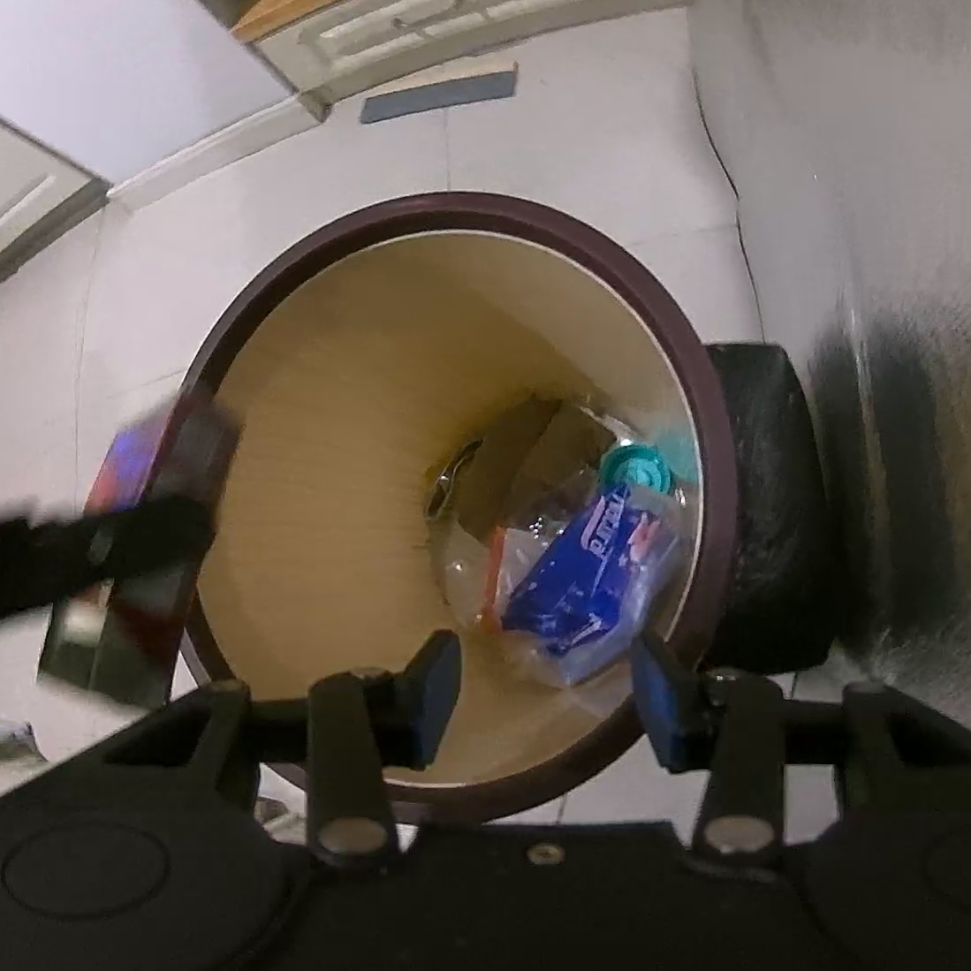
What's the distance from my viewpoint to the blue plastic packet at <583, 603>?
39.2cm.
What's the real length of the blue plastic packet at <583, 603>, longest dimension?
12.9cm.
